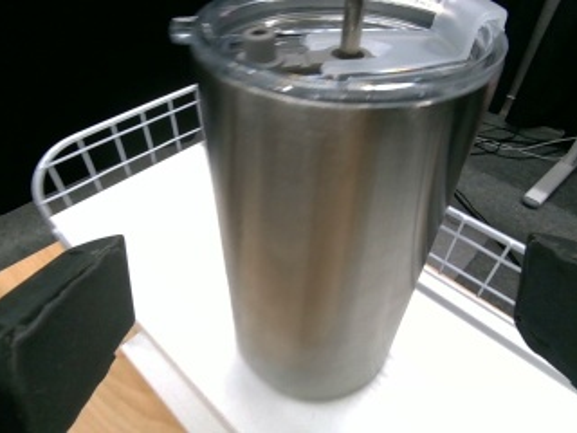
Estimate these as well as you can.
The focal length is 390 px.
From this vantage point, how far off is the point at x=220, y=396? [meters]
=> I'd say 0.192 meters.
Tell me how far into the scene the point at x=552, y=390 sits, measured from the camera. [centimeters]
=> About 19.6 centimeters from the camera.
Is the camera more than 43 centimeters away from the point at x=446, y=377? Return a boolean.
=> False
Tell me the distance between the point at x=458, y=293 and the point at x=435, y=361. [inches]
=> Close to 2.0 inches.
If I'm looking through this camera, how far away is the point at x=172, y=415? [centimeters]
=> It's roughly 37.3 centimeters from the lens.
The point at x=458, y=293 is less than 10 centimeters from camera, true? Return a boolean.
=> False
